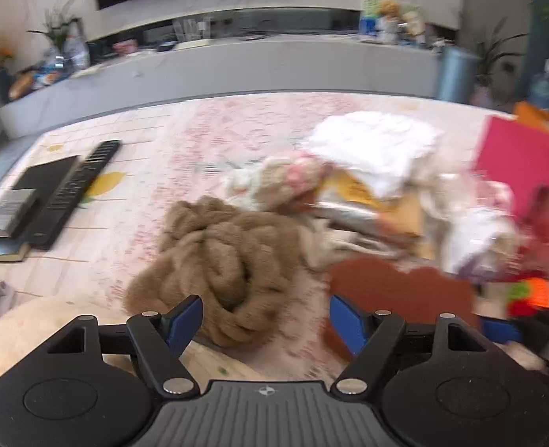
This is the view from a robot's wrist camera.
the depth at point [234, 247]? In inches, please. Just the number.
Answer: 7.6
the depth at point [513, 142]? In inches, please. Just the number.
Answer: 7.2
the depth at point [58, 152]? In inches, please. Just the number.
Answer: 16.8
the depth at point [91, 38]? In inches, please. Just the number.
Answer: 54.2
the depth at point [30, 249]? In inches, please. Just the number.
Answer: 10.4
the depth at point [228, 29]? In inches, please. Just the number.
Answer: 58.7
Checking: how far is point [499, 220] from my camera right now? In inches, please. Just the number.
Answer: 6.7
